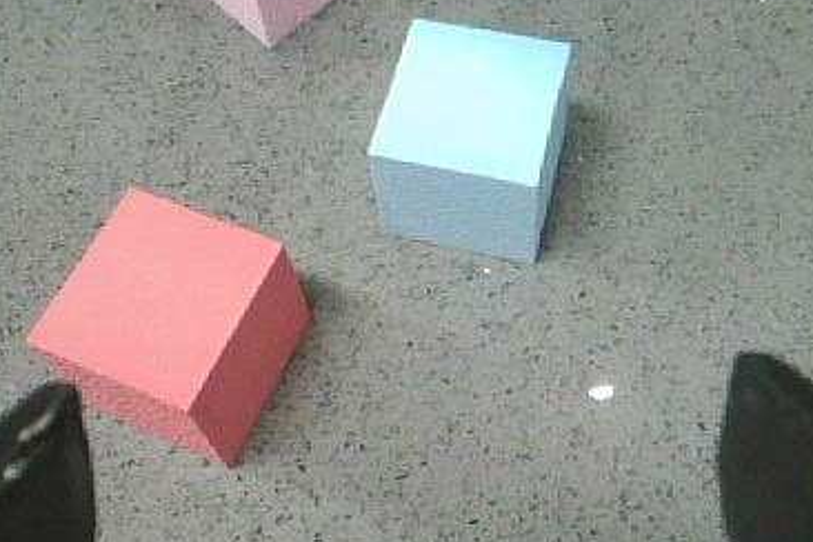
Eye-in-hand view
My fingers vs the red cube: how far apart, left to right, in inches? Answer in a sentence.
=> Compared with the fingertips, the red cube sits off to the side by 2.9 inches to the left.
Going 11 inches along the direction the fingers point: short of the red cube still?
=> No
